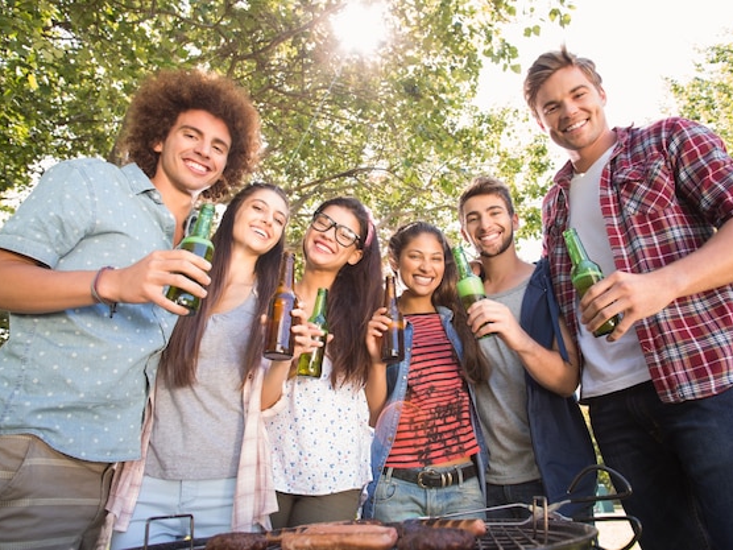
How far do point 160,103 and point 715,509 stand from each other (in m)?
3.12

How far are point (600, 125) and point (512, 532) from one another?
201 cm

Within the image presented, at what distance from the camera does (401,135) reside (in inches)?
311

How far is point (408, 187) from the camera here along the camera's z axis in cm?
962

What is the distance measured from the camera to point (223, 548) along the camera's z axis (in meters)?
1.40

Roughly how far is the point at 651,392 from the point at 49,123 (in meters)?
8.63

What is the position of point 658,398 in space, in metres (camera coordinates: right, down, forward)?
(1.20, 0.51, 2.08)

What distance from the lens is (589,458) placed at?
2620 millimetres

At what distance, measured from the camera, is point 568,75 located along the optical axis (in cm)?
264

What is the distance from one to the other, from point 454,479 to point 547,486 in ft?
1.53

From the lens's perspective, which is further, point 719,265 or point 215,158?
point 215,158

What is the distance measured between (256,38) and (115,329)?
18.8 feet

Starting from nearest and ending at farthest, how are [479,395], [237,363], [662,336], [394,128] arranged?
[662,336] → [237,363] → [479,395] → [394,128]

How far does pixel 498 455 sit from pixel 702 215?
5.17 feet

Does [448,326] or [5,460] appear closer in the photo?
[5,460]

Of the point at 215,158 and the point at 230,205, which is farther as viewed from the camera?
the point at 230,205

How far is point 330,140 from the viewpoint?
8812 mm

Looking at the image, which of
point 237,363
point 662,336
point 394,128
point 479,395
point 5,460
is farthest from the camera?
point 394,128

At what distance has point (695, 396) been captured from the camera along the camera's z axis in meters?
1.89

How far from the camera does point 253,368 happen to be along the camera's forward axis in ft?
8.16

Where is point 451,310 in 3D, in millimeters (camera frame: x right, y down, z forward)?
(563, 235, 3394)

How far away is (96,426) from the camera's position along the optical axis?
1.86m

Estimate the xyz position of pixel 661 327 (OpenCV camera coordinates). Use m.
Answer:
(1.18, 0.21, 2.04)
